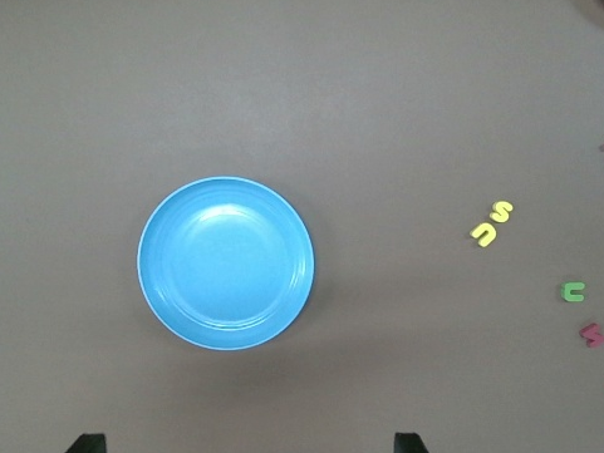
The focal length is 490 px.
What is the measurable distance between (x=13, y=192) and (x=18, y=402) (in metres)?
0.254

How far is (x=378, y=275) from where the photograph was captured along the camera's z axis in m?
0.575

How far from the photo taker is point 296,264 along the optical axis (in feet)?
1.823

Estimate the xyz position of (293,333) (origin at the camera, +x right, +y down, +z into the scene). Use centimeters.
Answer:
(-1.1, 12.8, 57.4)

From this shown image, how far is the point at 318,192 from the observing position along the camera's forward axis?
56.5 centimetres

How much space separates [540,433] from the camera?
23.60 inches

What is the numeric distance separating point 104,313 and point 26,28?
1.080ft

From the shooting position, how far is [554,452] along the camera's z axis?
602mm

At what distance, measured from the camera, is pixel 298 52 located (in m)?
0.553

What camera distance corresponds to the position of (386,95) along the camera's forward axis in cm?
56.2

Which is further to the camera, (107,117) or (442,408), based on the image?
(442,408)

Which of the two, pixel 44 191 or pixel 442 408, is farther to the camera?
pixel 442 408

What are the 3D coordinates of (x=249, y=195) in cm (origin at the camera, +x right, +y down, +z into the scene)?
(-6.0, -3.5, 54.9)

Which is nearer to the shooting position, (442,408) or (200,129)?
(200,129)

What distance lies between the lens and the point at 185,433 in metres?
0.576

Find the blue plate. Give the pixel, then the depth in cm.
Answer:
[226,264], 55.8 cm

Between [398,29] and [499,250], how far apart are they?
277mm

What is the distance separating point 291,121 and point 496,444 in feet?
1.538
